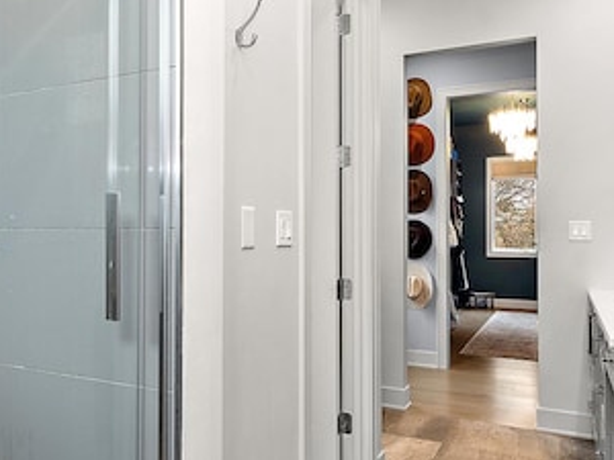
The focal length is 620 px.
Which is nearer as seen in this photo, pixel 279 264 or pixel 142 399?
pixel 142 399

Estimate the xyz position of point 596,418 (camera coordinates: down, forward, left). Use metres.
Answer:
(0.91, 3.19, -1.38)

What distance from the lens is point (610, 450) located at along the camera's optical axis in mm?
2537

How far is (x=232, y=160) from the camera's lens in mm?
1656

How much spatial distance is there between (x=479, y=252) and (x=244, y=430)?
27.9ft

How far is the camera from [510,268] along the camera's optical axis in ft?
31.6

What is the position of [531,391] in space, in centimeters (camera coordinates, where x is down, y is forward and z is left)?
(115, 463, -157)

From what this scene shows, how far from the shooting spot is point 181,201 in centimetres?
133

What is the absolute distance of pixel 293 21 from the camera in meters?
2.02

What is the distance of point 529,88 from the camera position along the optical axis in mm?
4871

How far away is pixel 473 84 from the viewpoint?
4958mm

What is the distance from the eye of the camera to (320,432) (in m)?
2.82

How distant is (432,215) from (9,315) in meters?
4.22

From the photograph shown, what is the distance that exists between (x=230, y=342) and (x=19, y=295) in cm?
55

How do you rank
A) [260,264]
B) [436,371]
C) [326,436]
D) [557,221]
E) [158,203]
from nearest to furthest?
1. [158,203]
2. [260,264]
3. [326,436]
4. [557,221]
5. [436,371]

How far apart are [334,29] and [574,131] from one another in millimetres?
1798

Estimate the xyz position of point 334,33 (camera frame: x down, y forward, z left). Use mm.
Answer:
(-874, 2775, -111)

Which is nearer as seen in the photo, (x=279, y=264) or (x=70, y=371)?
(x=70, y=371)

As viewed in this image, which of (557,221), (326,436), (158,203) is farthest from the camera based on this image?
(557,221)

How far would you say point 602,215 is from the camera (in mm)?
3748

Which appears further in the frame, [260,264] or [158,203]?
[260,264]

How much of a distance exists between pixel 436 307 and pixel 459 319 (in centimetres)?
320

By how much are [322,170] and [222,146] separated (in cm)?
136
